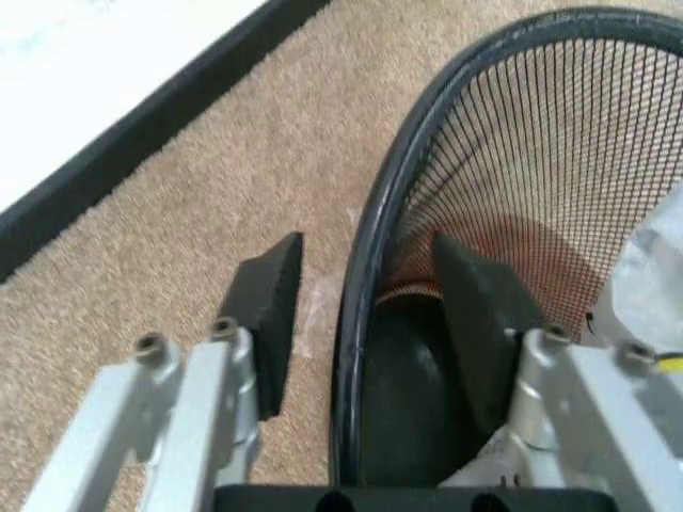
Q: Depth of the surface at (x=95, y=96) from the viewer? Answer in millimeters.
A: About 277 mm.
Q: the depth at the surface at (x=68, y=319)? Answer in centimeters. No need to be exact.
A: About 31 cm.
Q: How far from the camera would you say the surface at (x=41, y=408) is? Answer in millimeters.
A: About 296 mm.
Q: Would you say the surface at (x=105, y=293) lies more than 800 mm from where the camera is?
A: No.
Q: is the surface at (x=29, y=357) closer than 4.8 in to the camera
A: No.
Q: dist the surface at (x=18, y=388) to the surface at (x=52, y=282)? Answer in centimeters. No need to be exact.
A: About 7 cm.
